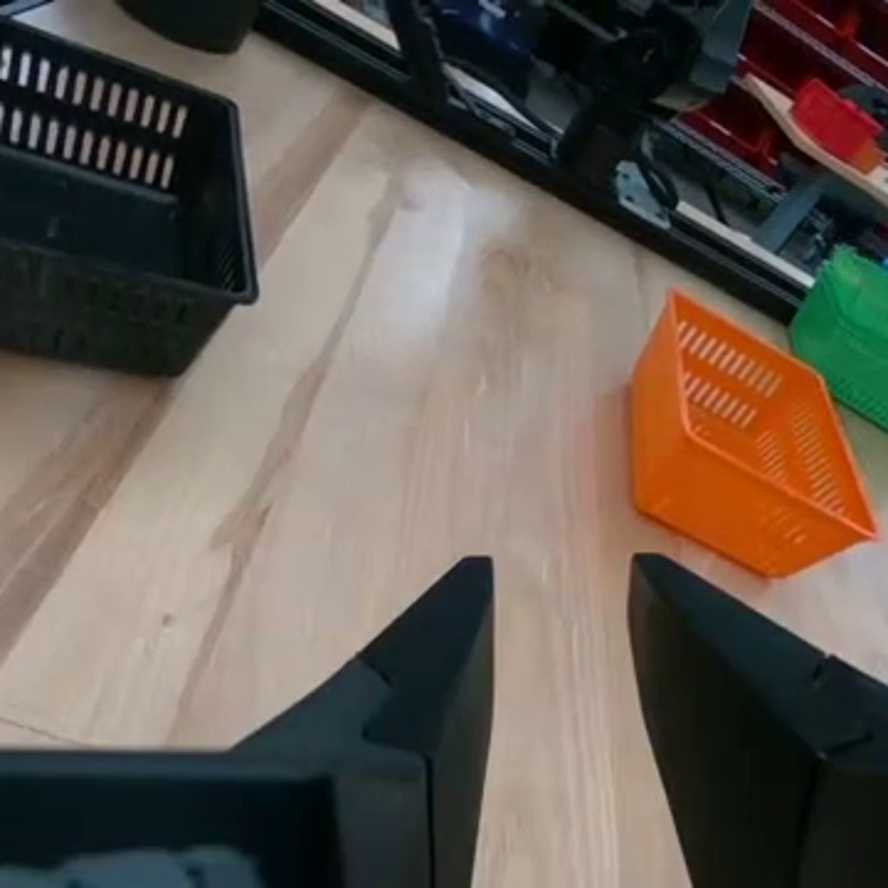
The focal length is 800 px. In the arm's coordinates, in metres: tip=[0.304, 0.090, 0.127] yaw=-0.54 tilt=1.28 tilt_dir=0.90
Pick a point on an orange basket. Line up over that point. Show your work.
Orange basket: at (743, 469)
Spot straight below the gripper: below the image
Offset right in the image: about 0.153 m
Offset up in the image: about 0.193 m
Image right, in the arm's axes = (cos(yaw), sin(yaw)) = (cos(-0.54), sin(-0.54)) = (0.858, -0.514)
Image up, in the arm's axes = (-sin(yaw), cos(yaw)) = (0.514, 0.858)
Move = offset right * image right + offset up * image up = 0.153 * (0.858, -0.514) + 0.193 * (0.514, 0.858) = (0.230, 0.087) m
Goal = tip + move = (0.304, 0.090) + (0.230, 0.087) = (0.534, 0.177) m
Length of the move = sqrt(0.230^2 + 0.087^2) = 0.246 m
Already lined up (within 0.02 m)? 0.246 >= 0.02, so no
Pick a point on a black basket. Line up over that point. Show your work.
Black basket: at (48, 188)
Spot straight below the gripper: below the image
Offset right in the image: about -0.160 m
Offset up in the image: about 0.262 m
Image right, in the arm's axes = (cos(yaw), sin(yaw)) = (cos(-0.54), sin(-0.54)) = (0.858, -0.514)
Image up, in the arm's axes = (-sin(yaw), cos(yaw)) = (0.514, 0.858)
Move = offset right * image right + offset up * image up = -0.160 * (0.858, -0.514) + 0.262 * (0.514, 0.858) = (-0.003, 0.307) m
Goal = tip + move = (0.304, 0.090) + (-0.003, 0.307) = (0.301, 0.397) m
Length of the move = sqrt((-0.003)^2 + 0.307^2) = 0.307 m
Already lined up (within 0.02 m)? 0.307 >= 0.02, so no
